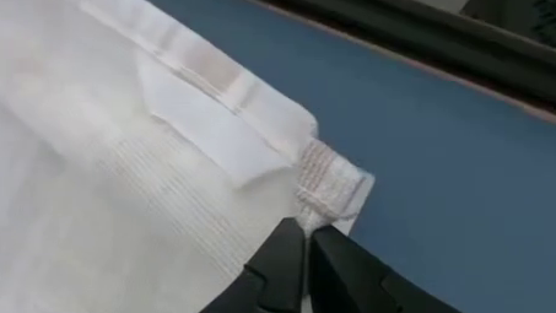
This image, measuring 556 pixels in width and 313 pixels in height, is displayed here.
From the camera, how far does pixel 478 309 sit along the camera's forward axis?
0.623 ft

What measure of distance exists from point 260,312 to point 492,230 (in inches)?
6.79

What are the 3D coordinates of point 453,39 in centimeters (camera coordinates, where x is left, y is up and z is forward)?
(-8.7, 5.8, 19.9)

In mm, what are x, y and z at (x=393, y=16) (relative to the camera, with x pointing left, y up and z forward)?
(-58, 71, 203)

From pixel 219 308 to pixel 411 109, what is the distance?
168mm

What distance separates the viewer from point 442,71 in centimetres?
20.2

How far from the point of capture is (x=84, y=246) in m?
0.191

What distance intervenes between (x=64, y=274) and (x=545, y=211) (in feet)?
0.772

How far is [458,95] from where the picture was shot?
0.201 metres

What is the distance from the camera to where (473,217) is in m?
0.195

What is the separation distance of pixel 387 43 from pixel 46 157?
0.606ft

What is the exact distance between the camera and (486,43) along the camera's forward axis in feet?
0.644

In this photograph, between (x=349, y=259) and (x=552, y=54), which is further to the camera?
(x=552, y=54)

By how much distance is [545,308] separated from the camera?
188 mm

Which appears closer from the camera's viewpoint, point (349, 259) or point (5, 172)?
point (349, 259)

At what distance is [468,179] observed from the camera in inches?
7.74

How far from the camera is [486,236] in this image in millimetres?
193

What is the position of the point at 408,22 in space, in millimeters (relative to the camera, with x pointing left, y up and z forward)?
(-65, 67, 202)

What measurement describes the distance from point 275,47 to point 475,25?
9.9cm
